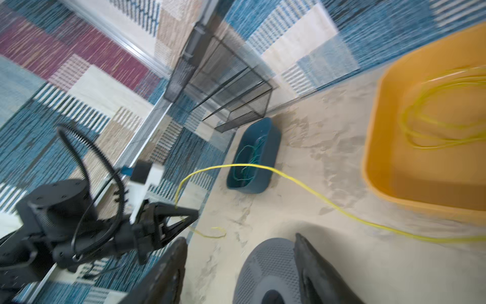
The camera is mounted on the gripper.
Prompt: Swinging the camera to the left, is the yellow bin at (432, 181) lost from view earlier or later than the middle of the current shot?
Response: Earlier

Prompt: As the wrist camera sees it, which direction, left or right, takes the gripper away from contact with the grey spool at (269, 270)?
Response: Left

